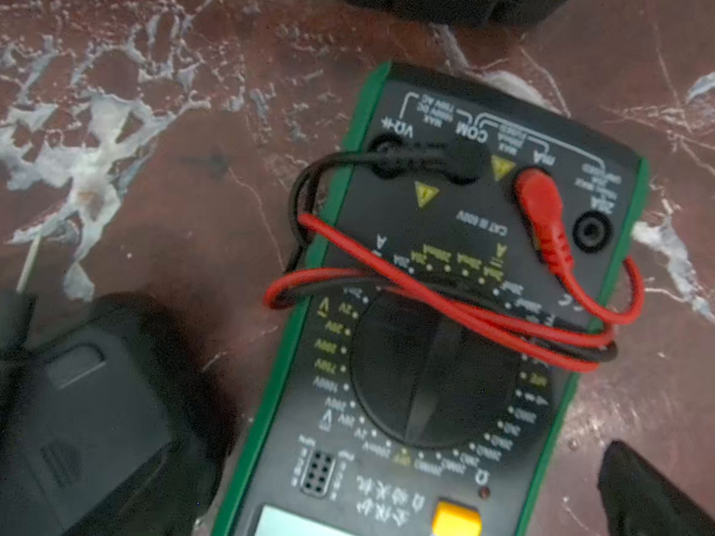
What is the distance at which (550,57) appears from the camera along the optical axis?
0.131 metres

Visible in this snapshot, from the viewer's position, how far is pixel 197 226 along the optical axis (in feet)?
0.473

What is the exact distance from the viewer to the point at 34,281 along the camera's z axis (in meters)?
0.150

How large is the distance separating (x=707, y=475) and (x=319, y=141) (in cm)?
17.4

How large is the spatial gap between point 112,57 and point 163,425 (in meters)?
0.110

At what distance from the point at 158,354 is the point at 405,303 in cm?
7.3

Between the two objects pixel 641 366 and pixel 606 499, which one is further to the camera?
pixel 641 366

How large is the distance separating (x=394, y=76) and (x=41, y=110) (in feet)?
0.397

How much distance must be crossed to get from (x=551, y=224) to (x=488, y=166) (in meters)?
0.020

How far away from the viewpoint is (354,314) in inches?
4.41

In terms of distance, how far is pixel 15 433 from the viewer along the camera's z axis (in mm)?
121

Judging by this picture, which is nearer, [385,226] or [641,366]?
[385,226]

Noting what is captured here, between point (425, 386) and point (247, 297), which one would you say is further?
point (247, 297)

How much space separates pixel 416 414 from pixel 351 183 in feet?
0.197

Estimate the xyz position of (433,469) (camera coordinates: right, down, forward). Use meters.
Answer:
(0.022, 0.052, 0.120)

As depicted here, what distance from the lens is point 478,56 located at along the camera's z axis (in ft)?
0.433

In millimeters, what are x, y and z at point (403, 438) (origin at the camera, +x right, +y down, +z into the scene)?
(13, 43, 118)

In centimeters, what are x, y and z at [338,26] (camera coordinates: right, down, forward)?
(-0.6, -7.5, 13.3)

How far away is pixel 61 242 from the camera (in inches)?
5.84

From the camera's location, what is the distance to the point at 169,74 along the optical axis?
13.9cm

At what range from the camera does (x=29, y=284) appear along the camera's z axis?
0.495ft
